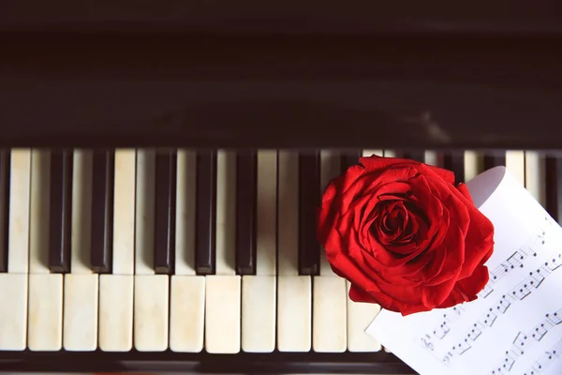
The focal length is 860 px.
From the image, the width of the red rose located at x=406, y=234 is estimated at 10.7 centimeters.
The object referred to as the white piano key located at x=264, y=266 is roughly 13.7 centimeters long.
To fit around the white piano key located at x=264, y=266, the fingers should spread 2.2 centimeters.
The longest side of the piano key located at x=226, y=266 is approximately 13.7 centimeters.
